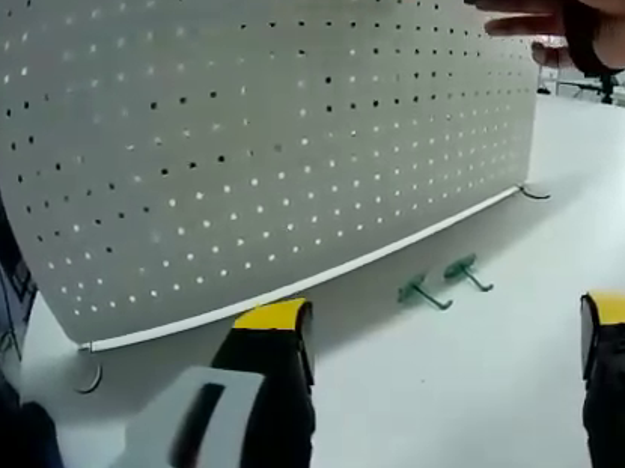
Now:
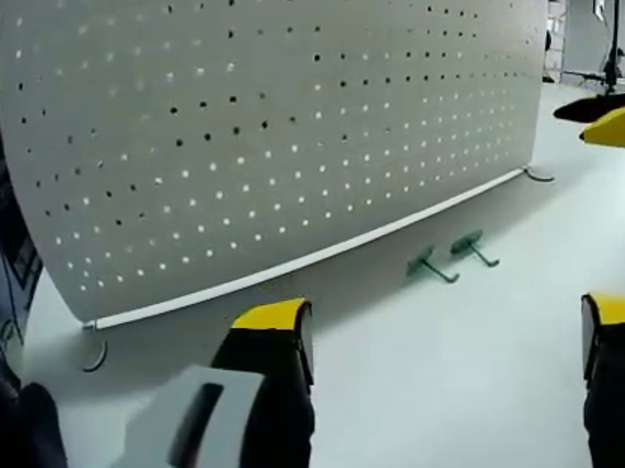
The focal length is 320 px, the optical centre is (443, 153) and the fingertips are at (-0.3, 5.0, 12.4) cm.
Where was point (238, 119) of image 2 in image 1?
[243, 143]
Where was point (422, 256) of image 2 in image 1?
[414, 282]
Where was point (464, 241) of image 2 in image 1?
[458, 266]
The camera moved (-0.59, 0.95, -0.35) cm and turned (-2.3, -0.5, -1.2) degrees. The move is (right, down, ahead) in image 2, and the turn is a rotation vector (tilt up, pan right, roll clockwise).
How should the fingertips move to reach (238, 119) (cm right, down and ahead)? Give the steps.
Match in image 1: (243, 143)
Lens distortion: too large to triangulate
Depth by eye ~ 21.9 cm
Right of the camera ~ -16.6 cm
Down from the camera ~ -2.8 cm
Offset = (right, down, depth) - fingertips = (-16.6, -2.8, 21.9) - (-0.3, 5.0, 12.4) = (-16.3, -7.8, 9.5) cm
Between the fingers? no
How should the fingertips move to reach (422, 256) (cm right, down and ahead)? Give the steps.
Match in image 1: (414, 282)
Lens distortion: small
Without the rotation = (414, 282) rotated by (2.3, 0.5, 1.2) degrees = (415, 267)
Shift in y = 267 - 256 = 11 px
Pixels from centre = 267 - 153 = 114 px
Depth = (focal length * move down - pixels from centre * move ahead) / shift = (320 * 0.95 - 114 * (-0.35)) / 11 = (304 - (-39.9)) / 11 = 343.9 / 11 = 31.3 cm
Right of the camera ~ -2.1 cm
Down from the camera ~ 10.5 cm
Offset = (right, down, depth) - fingertips = (-2.1, 10.5, 31.3) - (-0.3, 5.0, 12.4) = (-1.8, 5.5, 18.9) cm
Between the fingers? no
